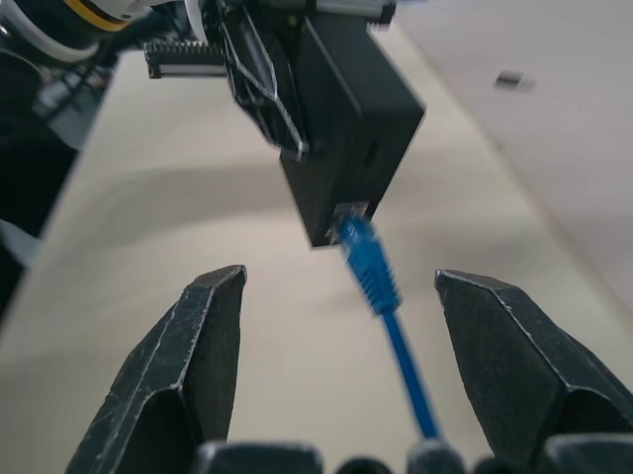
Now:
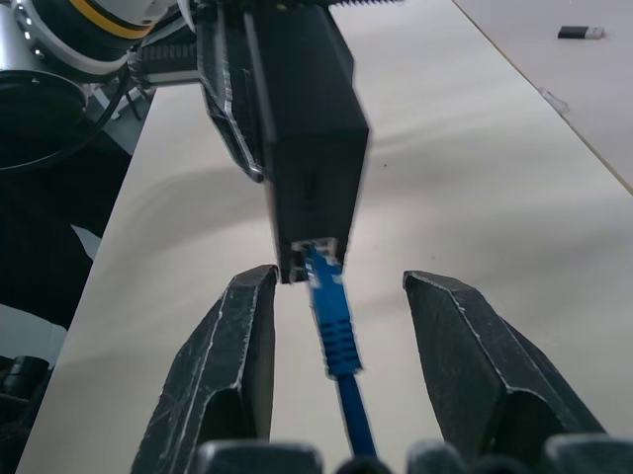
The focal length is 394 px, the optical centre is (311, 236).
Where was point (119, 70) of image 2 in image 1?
[86, 60]
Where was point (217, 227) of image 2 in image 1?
[176, 228]
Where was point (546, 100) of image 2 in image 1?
[486, 135]
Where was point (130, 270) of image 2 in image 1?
[80, 266]
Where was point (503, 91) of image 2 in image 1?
[450, 123]
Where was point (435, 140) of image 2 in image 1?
hidden
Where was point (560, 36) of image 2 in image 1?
[498, 81]
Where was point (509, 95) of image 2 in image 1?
[455, 127]
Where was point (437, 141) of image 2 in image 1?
hidden
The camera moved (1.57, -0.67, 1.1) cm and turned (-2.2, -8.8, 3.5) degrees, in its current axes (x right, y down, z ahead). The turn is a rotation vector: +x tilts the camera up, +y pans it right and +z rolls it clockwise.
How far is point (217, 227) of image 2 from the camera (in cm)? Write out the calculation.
Same point in image 1: (176, 228)
Lens distortion: small
Corrected for the turn = (176, 228) rotated by (2.2, 8.8, -3.5) degrees = (240, 220)
Disparity in x = 240 - 217 = 23 px
Pixels from centre = 240 - 311 = -71 px
Depth = (focal length · move right - pixels from centre · move ahead) / disparity = (394 · 1.57 - (-71) · 1.1) / 23 = (618.58 - (-78.1)) / 23 = 696.68 / 23 = 30.3 cm
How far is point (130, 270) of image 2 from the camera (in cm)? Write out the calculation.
Same point in image 1: (80, 266)
Lens distortion: small
Corrected for the turn = (80, 266) rotated by (2.2, 8.8, -3.5) degrees = (157, 260)
Disparity in x = 157 - 130 = 27 px
Pixels from centre = 157 - 311 = -154 px
Depth = (focal length · move right - pixels from centre · move ahead) / disparity = (394 · 1.57 - (-154) · 1.1) / 27 = (618.58 - (-169.4)) / 27 = 787.98 / 27 = 29.2 cm
